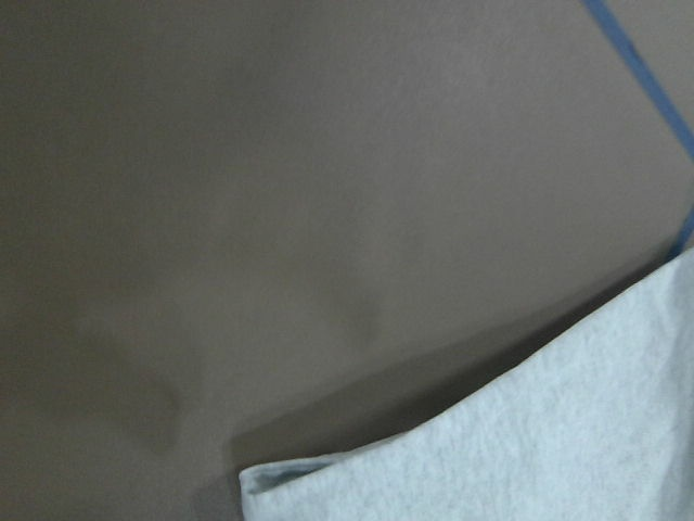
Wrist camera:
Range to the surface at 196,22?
~15.2 centimetres.
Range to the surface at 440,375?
~21.2 centimetres.
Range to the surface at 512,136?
~21.2 centimetres.
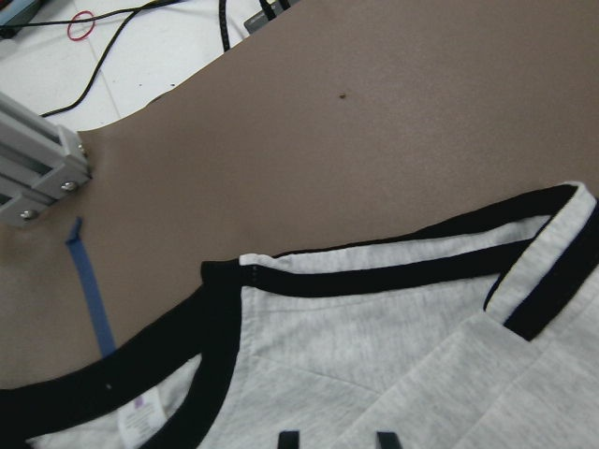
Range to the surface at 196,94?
~27.8 centimetres.
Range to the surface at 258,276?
~21.3 centimetres.
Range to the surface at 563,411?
~16.1 centimetres.
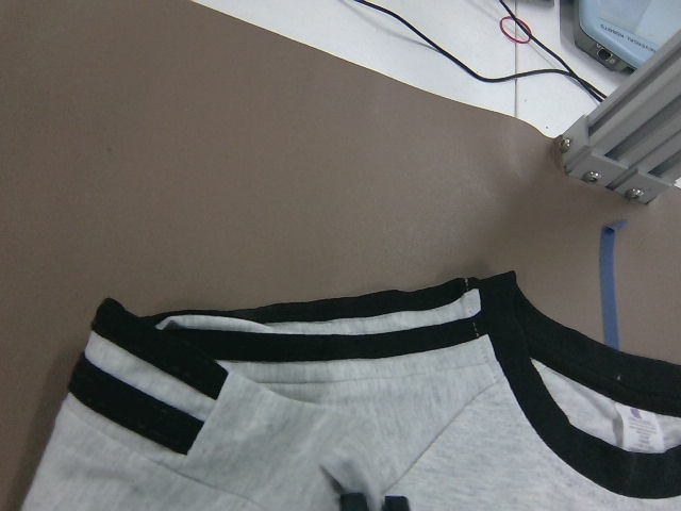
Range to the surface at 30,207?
~21.0 centimetres.
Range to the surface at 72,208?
~21.6 centimetres.
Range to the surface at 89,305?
~20.1 centimetres.
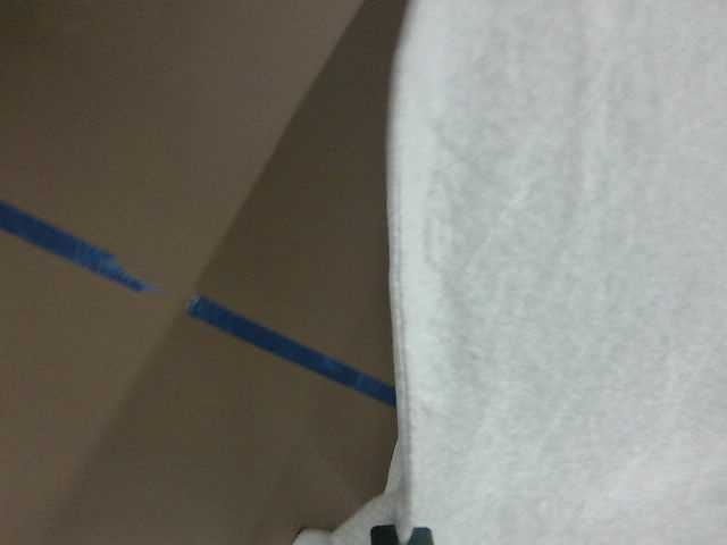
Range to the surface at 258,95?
~25.8 centimetres.
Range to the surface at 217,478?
~28.0 centimetres.
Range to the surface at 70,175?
~23.4 centimetres.
